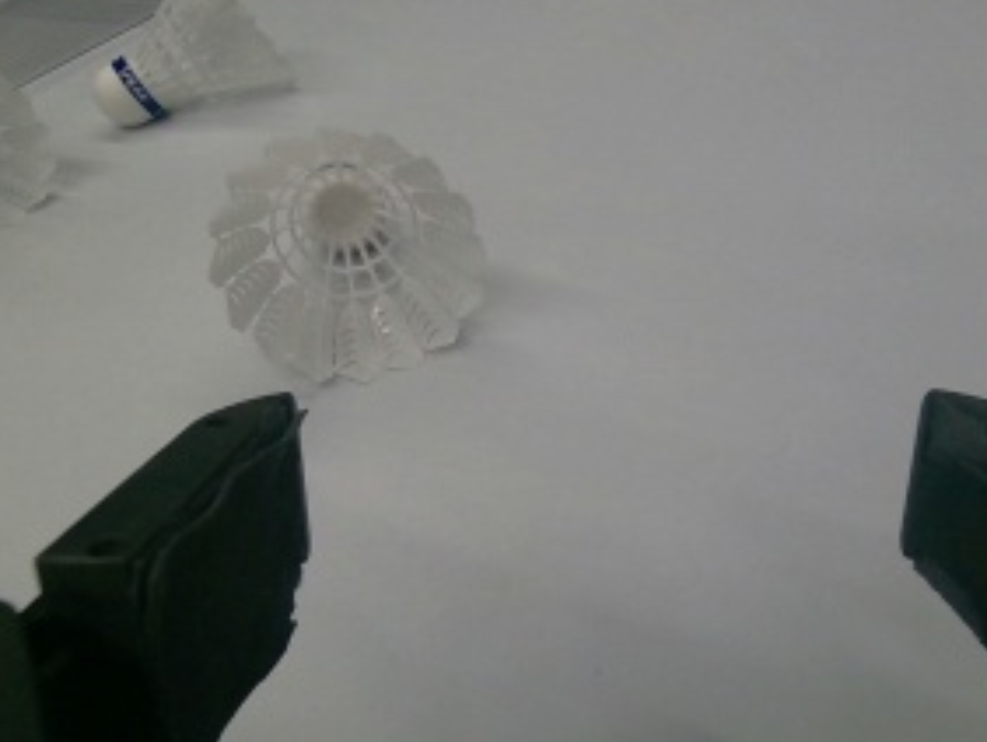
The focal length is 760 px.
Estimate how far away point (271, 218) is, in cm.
18.0
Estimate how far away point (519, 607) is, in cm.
14.8
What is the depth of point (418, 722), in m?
0.135
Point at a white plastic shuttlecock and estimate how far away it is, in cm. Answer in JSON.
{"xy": [348, 257], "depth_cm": 18.9}
